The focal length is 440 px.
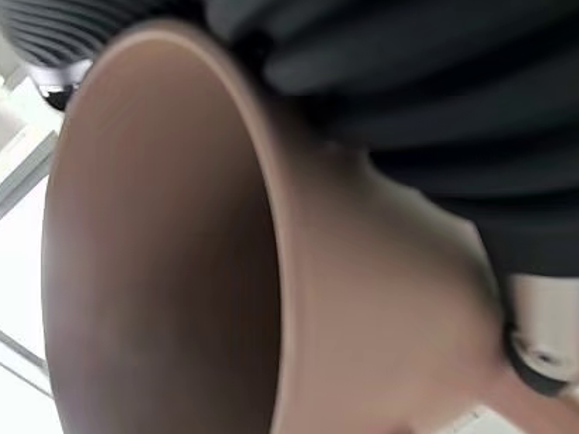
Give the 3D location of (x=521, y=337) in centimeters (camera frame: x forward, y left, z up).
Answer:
(8.5, -4.3, -2.3)

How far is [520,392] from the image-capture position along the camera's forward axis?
0.102m

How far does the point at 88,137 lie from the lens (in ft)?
0.331

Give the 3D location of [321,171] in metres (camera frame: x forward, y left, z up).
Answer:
(0.065, -0.004, 0.006)

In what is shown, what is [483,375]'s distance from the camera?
0.091m

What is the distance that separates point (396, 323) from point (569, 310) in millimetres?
27

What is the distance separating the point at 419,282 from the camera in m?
0.075

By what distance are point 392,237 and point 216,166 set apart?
0.203ft

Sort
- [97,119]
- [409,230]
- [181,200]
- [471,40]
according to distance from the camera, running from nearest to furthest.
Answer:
[471,40], [409,230], [97,119], [181,200]

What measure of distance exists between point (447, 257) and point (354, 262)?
0.077 ft

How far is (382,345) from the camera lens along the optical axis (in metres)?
0.069

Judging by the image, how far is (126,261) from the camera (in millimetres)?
121

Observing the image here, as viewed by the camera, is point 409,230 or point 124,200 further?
point 124,200

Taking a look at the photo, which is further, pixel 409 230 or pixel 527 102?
pixel 409 230

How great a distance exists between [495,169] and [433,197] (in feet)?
0.035

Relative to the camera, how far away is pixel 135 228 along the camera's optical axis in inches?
4.74

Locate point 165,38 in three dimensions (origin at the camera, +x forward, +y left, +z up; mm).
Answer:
(75, 21, 29)

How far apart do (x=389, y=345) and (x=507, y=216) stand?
25mm

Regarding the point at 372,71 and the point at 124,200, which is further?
the point at 124,200

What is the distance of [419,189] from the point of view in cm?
6.5

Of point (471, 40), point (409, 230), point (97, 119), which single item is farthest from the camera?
point (97, 119)

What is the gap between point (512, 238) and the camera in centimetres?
6.6

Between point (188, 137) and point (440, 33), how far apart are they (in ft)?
0.234
